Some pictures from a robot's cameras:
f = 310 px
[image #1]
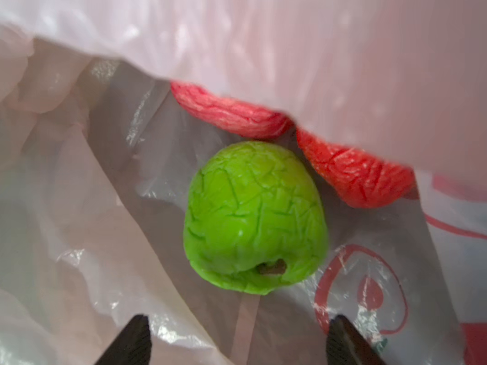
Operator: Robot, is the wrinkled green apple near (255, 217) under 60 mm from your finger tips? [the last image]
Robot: yes
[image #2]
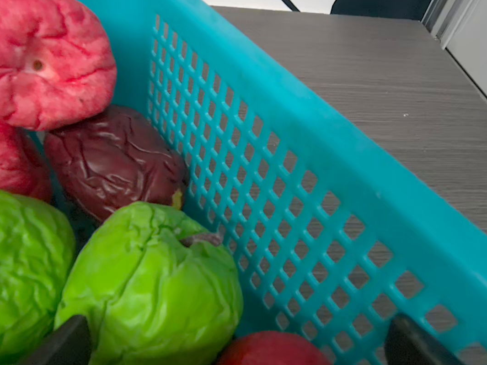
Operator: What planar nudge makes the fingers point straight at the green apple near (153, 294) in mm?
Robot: 28 mm to the left, 14 mm up
